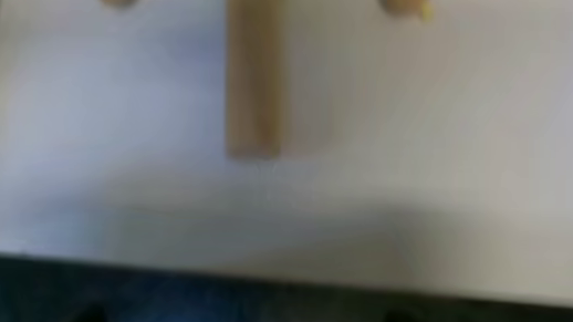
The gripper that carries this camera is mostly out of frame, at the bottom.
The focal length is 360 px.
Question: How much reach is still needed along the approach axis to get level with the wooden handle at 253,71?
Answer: The wooden handle at 253,71 is 36 mm ahead.

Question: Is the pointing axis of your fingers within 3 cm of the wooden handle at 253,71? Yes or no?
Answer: no

